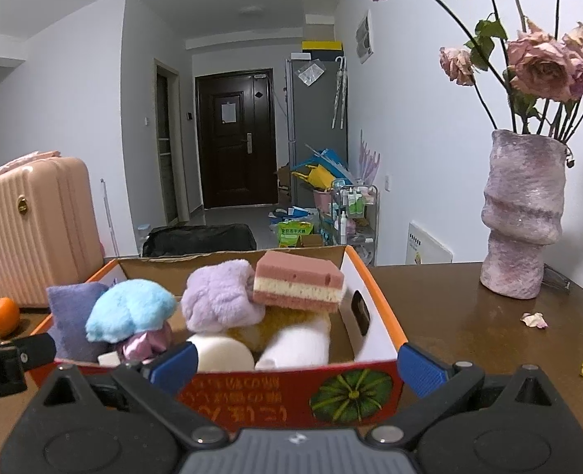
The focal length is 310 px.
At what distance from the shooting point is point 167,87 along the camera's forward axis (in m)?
3.456

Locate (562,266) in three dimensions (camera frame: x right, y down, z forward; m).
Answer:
(0.546, 0.040, 0.438)

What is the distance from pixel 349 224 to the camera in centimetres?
190.5

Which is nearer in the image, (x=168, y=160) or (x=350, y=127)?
(x=350, y=127)

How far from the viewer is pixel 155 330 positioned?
238mm

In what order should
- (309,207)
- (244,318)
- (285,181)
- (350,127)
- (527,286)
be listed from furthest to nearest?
(285,181) → (309,207) → (350,127) → (527,286) → (244,318)

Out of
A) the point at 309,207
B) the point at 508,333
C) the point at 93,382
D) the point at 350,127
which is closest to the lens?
the point at 93,382

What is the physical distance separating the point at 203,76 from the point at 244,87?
0.646 metres

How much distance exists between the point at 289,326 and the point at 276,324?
0.011 meters

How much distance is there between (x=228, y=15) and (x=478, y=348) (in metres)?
4.148

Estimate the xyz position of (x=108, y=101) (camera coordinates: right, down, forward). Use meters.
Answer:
(-1.570, -1.222, 2.137)

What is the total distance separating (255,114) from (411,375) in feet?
15.177

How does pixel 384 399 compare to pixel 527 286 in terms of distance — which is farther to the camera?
pixel 527 286

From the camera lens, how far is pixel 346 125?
271.3 centimetres

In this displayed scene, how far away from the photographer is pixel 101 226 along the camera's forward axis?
2466mm

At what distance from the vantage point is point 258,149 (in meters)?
4.467

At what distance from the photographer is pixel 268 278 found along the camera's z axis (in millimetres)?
234

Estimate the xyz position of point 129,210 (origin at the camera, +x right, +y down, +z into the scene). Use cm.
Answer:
(-142.9, -27.2, 245.9)

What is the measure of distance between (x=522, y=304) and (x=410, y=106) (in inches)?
46.02

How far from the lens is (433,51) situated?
936 mm

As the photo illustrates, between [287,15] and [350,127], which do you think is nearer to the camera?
[350,127]

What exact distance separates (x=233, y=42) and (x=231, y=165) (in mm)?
1933

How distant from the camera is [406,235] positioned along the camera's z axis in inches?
56.25
